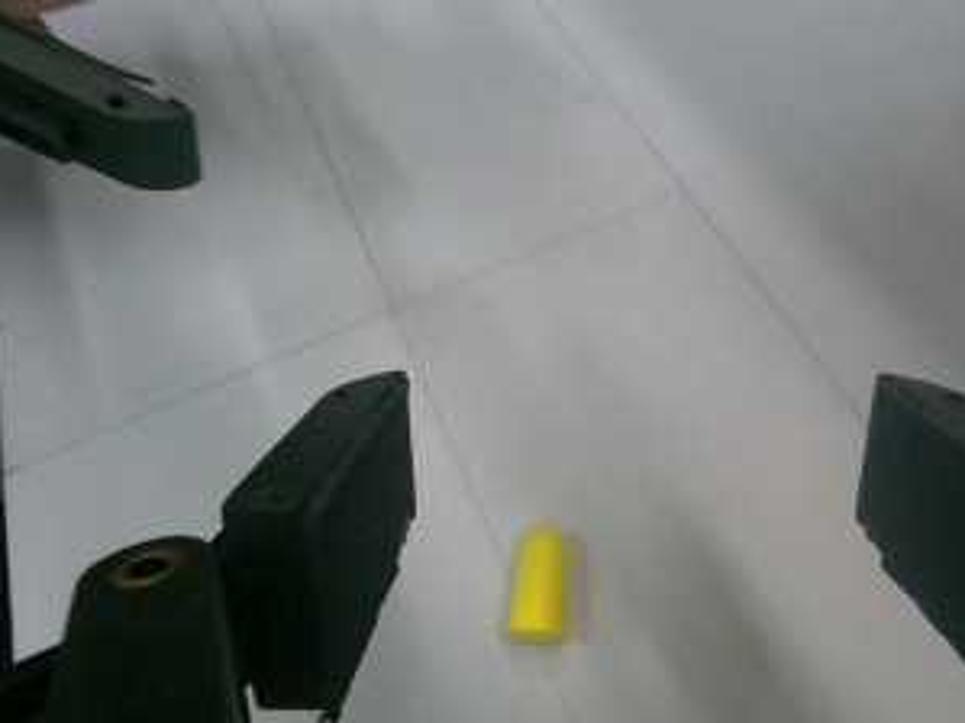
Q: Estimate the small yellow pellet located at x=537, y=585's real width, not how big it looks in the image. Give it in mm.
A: 12 millimeters
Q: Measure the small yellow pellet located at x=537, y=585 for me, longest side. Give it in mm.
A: 25 millimeters
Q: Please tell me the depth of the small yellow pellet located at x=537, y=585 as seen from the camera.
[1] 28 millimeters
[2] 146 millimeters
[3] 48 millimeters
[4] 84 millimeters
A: 2
